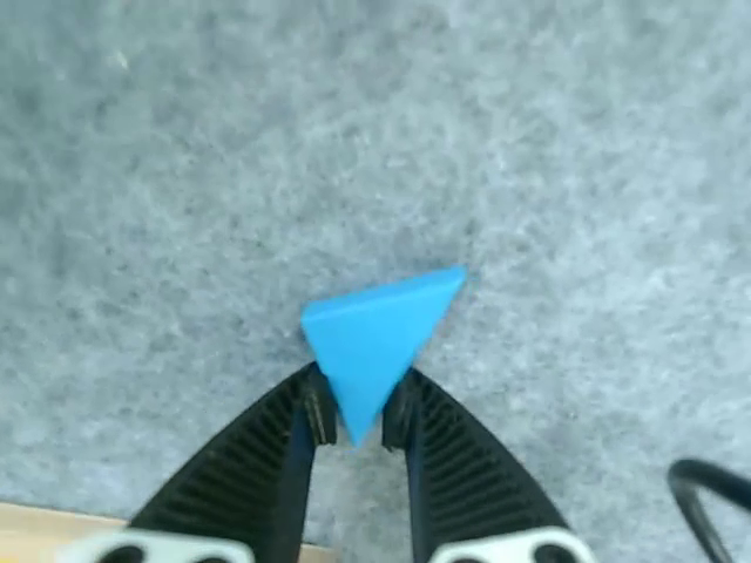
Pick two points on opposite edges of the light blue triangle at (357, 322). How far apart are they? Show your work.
True span ~ 2.3 cm
Opposite edges: (322, 299), (413, 359)
Span in the image = sqrt((413 - 322)**2 + (359 - 299)**2) = 109 px
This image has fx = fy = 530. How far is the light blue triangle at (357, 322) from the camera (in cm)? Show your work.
Distance = focal length * true span / span in the image = 530 * 2.3 / 109 = 11.2 cm
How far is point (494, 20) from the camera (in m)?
0.092
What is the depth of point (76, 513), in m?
0.136
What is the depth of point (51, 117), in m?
0.100
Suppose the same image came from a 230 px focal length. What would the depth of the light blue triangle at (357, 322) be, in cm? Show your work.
Distance = focal length * true span / span in the image = 230 * 2.3 / 109 = 4.9 cm
